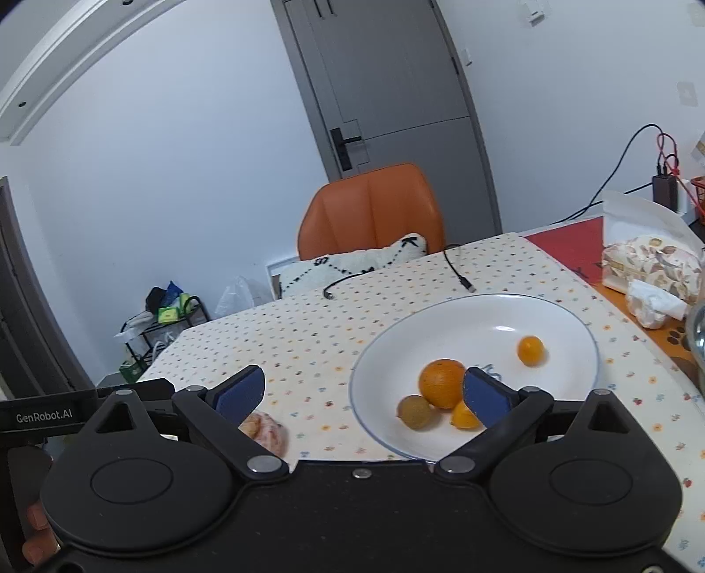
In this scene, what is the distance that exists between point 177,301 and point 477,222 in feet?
6.13

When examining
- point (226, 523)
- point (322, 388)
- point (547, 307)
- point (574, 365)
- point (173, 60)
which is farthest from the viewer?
point (173, 60)

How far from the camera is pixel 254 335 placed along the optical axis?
20.22 inches

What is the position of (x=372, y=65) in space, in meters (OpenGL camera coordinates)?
(0.050, 1.198, -1.456)

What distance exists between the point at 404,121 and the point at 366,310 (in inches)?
57.45

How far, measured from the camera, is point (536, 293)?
0.37 meters

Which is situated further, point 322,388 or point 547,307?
point 322,388

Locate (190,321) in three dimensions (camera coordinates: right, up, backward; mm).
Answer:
(-1008, -176, -1741)

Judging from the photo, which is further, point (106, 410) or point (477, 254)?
point (477, 254)

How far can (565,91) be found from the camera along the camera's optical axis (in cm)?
77.6

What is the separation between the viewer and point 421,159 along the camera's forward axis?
5.460 feet

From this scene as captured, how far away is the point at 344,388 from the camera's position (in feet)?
1.08

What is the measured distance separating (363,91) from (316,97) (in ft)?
0.82

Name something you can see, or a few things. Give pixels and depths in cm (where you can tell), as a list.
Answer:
- white plate [568,318]: 25.1 cm
- tissue pack [647,263]
- peeled citrus [265,430]: 27.0 cm
- kiwi [414,411]: 23.6 cm

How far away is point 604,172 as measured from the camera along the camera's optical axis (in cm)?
76.7

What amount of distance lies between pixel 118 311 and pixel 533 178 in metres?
2.72

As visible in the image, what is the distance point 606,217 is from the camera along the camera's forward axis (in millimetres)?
298

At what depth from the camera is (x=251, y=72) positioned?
1.45 meters
